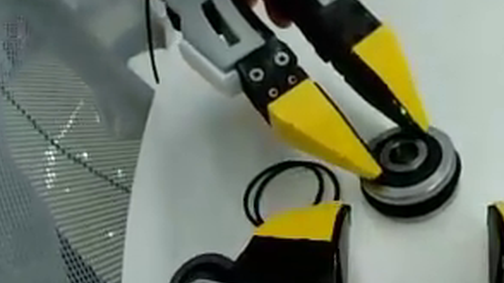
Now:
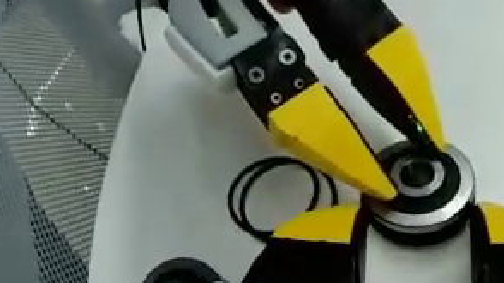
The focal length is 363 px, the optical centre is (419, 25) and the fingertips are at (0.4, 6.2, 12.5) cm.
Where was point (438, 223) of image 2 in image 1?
[423, 194]
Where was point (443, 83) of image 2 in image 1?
[427, 77]
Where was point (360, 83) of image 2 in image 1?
[351, 79]
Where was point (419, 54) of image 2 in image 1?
[399, 47]
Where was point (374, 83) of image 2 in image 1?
[361, 76]
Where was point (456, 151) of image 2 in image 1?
[440, 133]
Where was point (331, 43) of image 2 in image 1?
[325, 48]
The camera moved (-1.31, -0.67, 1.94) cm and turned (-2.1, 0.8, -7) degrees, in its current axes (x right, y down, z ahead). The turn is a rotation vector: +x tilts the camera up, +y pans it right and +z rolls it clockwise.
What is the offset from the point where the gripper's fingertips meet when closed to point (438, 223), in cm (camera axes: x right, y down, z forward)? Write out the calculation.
Same point in image 1: (423, 194)
Lens distortion: too large to triangulate
Depth by eye ≈ 10.9 cm
Right of the camera ≈ 0.7 cm
Down from the camera ≈ 6.6 cm
From the fingertips = (right, down, depth) - fingertips = (0.7, 6.6, 10.9) - (0.4, 6.2, 12.5) = (0.3, 0.4, -1.6) cm
Between the fingers? yes
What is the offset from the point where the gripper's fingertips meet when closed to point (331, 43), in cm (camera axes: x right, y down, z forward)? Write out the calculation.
Same point in image 1: (325, 48)
Lens distortion: too large to triangulate
Depth by eye ≈ 13.8 cm
Right of the camera = (x - centre x) * depth / focal length = (331 - 419) * 13.8 / 363 = -3.3 cm
Down from the camera = (y - centre y) * depth / focal length = (43 - 25) * 13.8 / 363 = 0.7 cm
From the fingertips = (right, down, depth) - fingertips = (-3.3, 0.7, 13.8) - (0.4, 6.2, 12.5) = (-3.7, -5.5, 1.3) cm
Between the fingers? no
